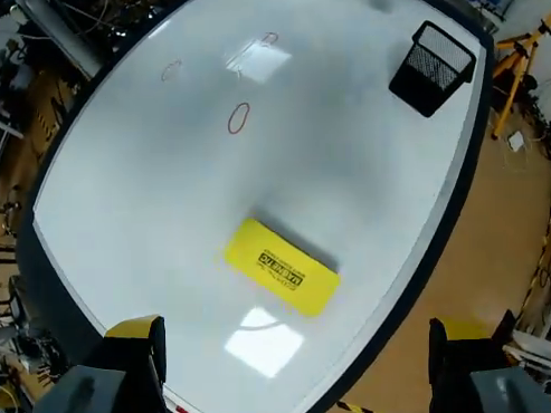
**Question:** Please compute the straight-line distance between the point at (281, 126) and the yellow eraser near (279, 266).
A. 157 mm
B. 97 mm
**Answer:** A

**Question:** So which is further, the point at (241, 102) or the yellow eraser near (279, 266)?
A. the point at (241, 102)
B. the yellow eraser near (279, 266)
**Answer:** A

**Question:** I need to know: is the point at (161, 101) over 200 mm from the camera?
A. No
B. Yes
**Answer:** B

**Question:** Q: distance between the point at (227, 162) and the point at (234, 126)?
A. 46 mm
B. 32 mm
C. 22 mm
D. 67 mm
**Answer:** A

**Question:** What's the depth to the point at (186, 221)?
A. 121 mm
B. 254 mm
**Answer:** B

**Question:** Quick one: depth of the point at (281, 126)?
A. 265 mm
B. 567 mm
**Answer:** A

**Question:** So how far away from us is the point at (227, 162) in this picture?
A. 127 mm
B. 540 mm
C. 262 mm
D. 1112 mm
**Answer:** C

